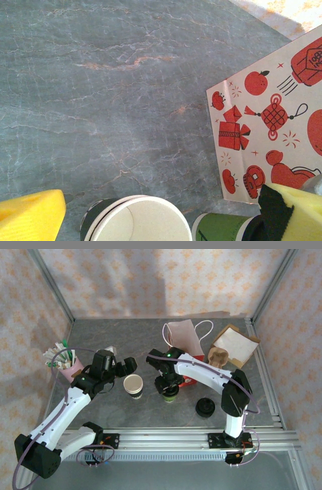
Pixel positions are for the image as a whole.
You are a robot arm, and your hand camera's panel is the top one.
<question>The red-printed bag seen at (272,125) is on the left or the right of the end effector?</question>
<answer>right</answer>
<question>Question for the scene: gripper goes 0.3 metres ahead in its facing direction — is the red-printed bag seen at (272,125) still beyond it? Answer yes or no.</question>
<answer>no</answer>
